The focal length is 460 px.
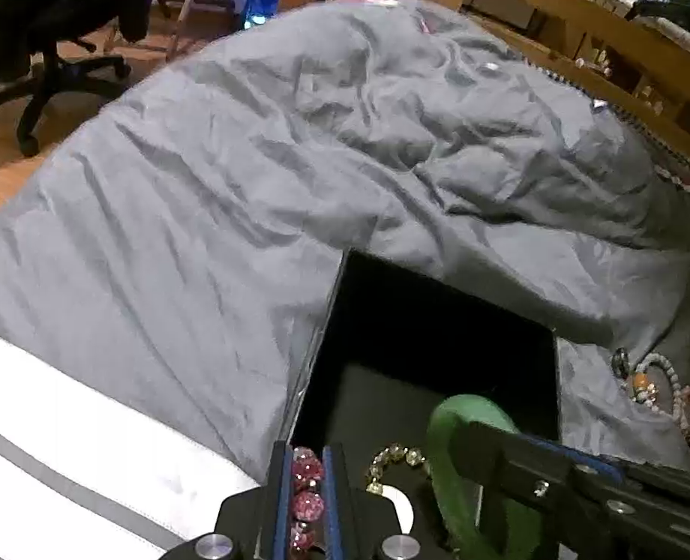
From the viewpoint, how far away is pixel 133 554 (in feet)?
0.51

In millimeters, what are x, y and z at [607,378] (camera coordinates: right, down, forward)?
(191, 63, 289)

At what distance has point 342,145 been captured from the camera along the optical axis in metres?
0.35

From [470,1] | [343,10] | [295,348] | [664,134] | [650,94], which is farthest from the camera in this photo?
[470,1]

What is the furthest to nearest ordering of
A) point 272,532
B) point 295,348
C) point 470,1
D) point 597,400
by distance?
point 470,1, point 597,400, point 295,348, point 272,532

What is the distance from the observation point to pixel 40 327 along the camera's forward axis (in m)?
0.21

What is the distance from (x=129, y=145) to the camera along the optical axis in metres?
0.30

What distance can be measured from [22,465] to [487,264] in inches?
11.71

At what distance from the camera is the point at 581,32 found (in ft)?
5.35

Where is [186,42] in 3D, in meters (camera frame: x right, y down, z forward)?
(-0.667, -1.083, 1.779)

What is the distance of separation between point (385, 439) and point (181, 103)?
290mm

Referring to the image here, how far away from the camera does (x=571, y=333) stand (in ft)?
1.00

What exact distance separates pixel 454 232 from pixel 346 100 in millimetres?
158

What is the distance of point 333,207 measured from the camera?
312mm

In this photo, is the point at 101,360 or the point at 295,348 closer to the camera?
the point at 101,360

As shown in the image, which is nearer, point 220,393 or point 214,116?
point 220,393

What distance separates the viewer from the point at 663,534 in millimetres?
62

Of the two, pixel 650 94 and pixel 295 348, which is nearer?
pixel 295 348

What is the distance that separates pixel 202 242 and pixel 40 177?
137 millimetres

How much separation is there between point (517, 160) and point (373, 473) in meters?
0.27

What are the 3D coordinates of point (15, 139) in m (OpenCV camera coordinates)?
(-1.038, -0.503, 1.171)

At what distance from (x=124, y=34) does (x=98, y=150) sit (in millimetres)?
1176

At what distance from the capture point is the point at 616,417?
10.31 inches
